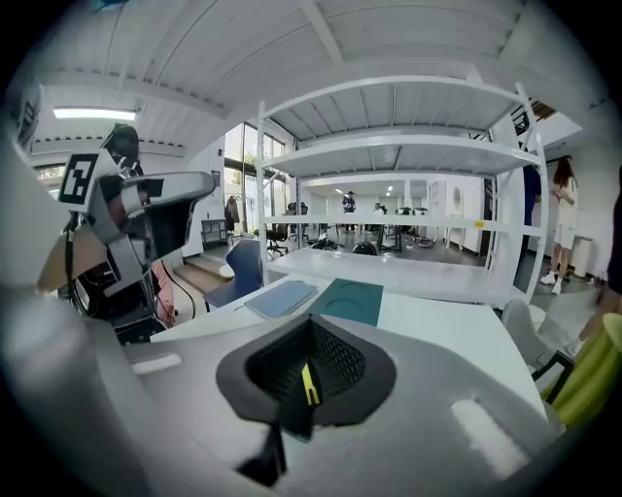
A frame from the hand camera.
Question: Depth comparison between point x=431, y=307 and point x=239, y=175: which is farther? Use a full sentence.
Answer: Measured from the camera, the farther of point x=431, y=307 and point x=239, y=175 is point x=239, y=175.

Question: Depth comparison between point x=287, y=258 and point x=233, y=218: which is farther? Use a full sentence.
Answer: Measured from the camera, the farther of point x=287, y=258 and point x=233, y=218 is point x=233, y=218.

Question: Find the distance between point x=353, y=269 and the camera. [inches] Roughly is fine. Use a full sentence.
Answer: Point x=353, y=269 has a depth from the camera of 39in.

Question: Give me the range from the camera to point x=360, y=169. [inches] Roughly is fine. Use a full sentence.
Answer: The z-distance from the camera to point x=360, y=169 is 45in.

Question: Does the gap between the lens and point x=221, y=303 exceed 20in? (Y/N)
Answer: Y

